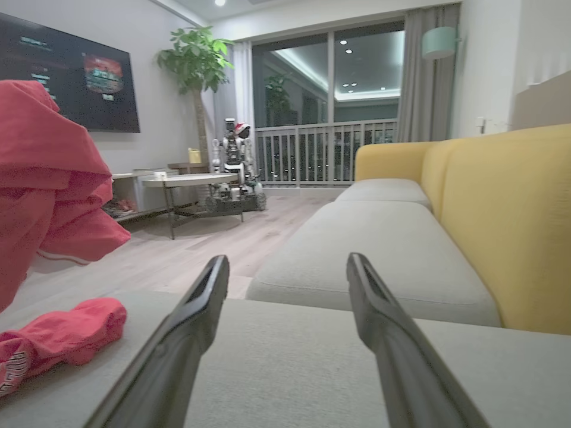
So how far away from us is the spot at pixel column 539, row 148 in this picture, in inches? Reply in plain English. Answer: The z-distance from the camera to the spot at pixel column 539, row 148 is 22.5 inches.
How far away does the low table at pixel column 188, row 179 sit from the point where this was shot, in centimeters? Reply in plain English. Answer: In camera coordinates, the low table at pixel column 188, row 179 has a depth of 235.4 centimeters.
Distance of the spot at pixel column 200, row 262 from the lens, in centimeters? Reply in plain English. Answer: Looking through the camera, the spot at pixel column 200, row 262 is about 179.7 centimeters away.
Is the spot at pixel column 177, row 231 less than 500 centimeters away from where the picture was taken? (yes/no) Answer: Yes
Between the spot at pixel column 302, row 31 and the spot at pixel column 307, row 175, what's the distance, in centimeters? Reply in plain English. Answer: As the crow flies, the spot at pixel column 302, row 31 to the spot at pixel column 307, row 175 is 181.4 centimeters.
